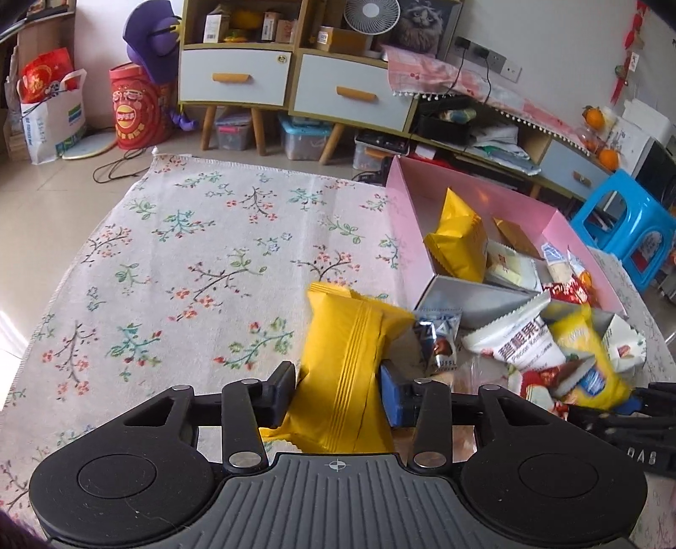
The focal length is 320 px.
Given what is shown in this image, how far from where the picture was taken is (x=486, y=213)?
36.5 cm

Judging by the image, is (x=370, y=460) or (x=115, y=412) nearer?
(x=370, y=460)

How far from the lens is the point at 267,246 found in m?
0.255

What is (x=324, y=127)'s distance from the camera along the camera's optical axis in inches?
38.63

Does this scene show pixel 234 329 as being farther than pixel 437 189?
No

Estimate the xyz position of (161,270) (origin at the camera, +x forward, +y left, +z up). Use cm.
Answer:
(21.6, 13.7, 1.7)

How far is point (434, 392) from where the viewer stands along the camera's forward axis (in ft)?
0.301

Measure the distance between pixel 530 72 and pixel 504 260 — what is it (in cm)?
126.3

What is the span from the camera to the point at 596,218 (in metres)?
1.102

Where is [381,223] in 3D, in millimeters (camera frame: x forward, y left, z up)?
(309, -43, 69)

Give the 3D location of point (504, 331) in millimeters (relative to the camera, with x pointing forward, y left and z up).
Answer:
(198, -116, -28)

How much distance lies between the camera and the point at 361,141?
969 mm

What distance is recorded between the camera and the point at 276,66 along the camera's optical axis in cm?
76.0

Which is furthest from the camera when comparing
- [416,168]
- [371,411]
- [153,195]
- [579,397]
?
[416,168]

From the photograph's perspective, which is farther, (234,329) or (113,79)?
(113,79)

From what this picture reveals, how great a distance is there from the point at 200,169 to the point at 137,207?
90 mm

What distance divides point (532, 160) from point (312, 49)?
88.2 centimetres

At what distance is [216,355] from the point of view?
18.2 cm

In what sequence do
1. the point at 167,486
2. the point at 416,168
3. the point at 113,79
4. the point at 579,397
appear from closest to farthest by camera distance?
the point at 167,486, the point at 579,397, the point at 416,168, the point at 113,79

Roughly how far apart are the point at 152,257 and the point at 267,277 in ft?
0.322

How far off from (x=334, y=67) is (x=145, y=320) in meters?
0.911

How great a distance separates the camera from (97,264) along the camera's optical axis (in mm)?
203

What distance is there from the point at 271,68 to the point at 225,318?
2.951ft
